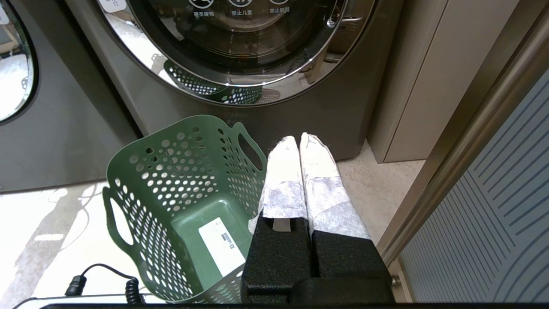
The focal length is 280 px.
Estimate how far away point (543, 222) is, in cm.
26.3
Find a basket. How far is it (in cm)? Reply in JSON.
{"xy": [179, 192], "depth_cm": 75.5}
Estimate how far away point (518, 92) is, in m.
0.27
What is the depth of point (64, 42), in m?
0.58
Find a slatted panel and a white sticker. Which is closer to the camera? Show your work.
Slatted panel: at (493, 192), depth ≈ 31.8 cm
White sticker: at (221, 244), depth ≈ 74.6 cm
Compare the depths: 31.8 < 74.6
Closer to the camera: slatted panel
